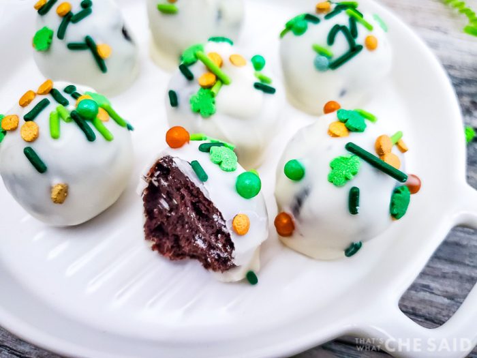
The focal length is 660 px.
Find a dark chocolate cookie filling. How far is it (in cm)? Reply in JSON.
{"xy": [185, 219], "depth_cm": 15.0}
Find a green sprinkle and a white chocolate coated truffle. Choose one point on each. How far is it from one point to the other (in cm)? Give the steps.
Green sprinkle: at (377, 162), depth ≈ 14.1 cm
White chocolate coated truffle: at (333, 69), depth ≈ 16.7 cm
Difference across the image ≈ 2.5 cm
Depth difference = 16.7 - 14.1 = 2.6 cm
Distance = sqrt(difference across the image^2 + depth difference^2) = sqrt(2.5^2 + 2.6^2) = 3.6 cm
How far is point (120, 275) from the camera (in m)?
0.155
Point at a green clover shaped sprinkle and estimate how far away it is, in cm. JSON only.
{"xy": [400, 202], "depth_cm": 14.3}
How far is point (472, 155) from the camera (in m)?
0.182
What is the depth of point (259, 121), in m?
0.159
